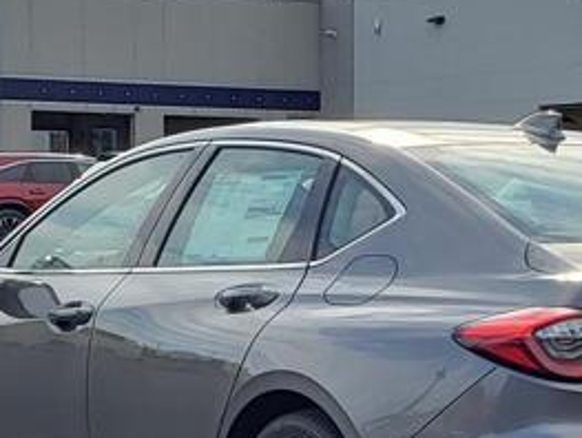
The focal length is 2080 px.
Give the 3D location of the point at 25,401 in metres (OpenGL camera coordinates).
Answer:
(-0.85, -0.59, -6.78)

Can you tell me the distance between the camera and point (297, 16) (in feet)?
183

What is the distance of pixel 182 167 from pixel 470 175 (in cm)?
122

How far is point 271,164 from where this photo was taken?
20.5 feet

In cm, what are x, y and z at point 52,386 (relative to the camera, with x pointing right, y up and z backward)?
(-75, -53, -663)

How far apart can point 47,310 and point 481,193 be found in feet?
5.71

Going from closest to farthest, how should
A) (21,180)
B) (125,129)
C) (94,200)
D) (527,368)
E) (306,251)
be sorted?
(527,368), (306,251), (94,200), (21,180), (125,129)

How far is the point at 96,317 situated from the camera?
6.46m

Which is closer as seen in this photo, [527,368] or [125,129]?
[527,368]

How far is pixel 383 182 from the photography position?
578cm

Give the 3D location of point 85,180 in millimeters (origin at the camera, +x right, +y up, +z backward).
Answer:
(-697, 130, -7163)

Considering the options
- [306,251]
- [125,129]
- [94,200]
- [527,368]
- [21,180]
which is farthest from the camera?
[125,129]

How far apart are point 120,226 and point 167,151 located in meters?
0.28

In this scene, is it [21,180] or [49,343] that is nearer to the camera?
[49,343]

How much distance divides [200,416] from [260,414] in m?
0.23

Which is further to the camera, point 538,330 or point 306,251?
point 306,251

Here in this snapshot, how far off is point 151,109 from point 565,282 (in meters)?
49.2

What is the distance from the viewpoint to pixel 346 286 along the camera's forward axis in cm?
561

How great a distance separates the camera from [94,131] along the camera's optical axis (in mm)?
54594

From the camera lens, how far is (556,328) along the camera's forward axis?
4.96m

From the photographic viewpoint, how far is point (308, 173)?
20.0 feet

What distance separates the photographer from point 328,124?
6331 millimetres

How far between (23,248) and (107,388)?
1065 millimetres
